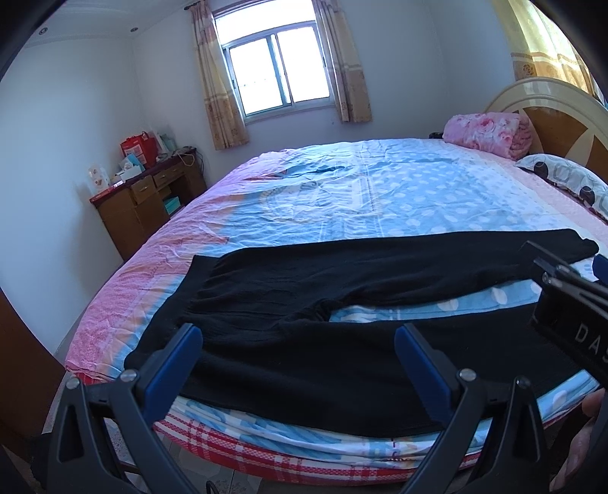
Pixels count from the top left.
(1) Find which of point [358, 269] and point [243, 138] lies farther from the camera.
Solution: Point [243, 138].
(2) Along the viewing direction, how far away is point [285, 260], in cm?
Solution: 39.4 cm.
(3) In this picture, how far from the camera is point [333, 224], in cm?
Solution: 47.8 cm.
